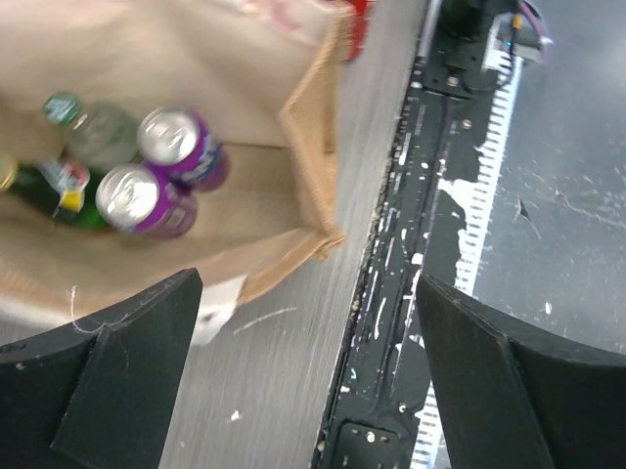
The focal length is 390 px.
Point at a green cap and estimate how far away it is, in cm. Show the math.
Location: (64, 106)
Edge pixels: (50, 121), (73, 95)
Apparent size = sqrt((73 - 50)^2 + (121 - 95)^2) = 35 px
Physical size: about 2.8 cm
Depth = focal length * physical size / apparent size = 390 * 2.8 / 35 = 31.2 cm
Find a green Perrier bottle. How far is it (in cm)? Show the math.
Location: (57, 188)
Edge pixels: (51, 218), (56, 160)
Apparent size = sqrt((56 - 51)^2 + (218 - 160)^2) = 58 px
Physical size: about 5.4 cm
Depth = focal length * physical size / apparent size = 390 * 5.4 / 58 = 36.3 cm
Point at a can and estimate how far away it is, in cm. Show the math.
Location: (138, 199)
Edge pixels: (142, 232), (151, 169)
Apparent size = sqrt((151 - 142)^2 + (232 - 169)^2) = 64 px
Physical size: about 5.9 cm
Depth = focal length * physical size / apparent size = 390 * 5.9 / 64 = 36.0 cm
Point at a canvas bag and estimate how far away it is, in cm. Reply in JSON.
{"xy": [257, 70], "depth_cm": 30.8}
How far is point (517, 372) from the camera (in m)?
0.078
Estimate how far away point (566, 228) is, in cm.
46.3
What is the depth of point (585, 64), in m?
0.481
